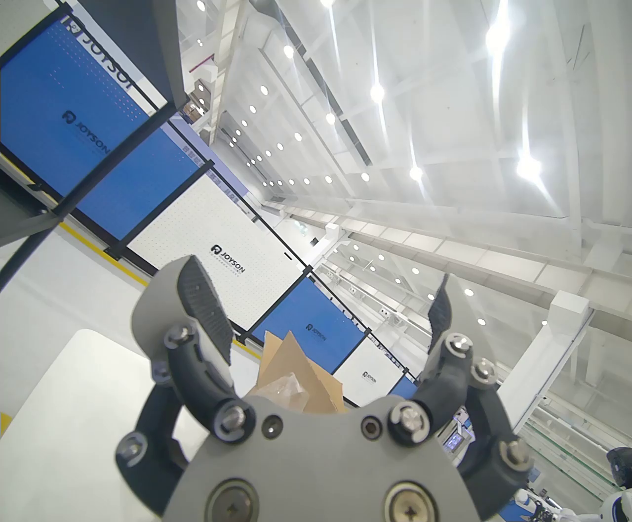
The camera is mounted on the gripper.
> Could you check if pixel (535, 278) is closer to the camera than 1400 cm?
Yes
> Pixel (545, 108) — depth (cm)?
468.5 cm
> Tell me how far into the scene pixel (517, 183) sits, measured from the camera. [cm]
633.6 cm
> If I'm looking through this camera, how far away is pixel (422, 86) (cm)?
623.4 cm
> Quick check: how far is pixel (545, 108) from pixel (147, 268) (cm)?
777.3 cm
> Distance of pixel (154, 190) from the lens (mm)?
1985 mm
